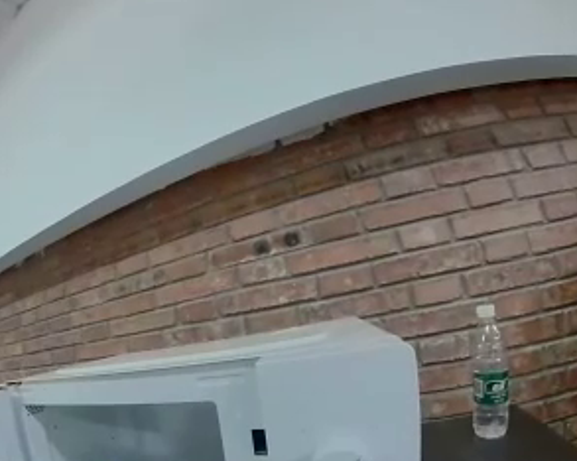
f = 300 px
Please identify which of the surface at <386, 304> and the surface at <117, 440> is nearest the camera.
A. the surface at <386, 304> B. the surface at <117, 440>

B

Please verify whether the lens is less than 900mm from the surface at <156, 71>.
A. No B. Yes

B

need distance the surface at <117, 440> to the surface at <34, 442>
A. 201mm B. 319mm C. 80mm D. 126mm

A

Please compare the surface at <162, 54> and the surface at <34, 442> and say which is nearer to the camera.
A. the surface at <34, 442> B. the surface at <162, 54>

A

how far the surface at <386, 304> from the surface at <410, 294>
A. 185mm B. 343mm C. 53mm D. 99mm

C

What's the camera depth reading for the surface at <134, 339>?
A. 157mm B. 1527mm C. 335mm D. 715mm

D

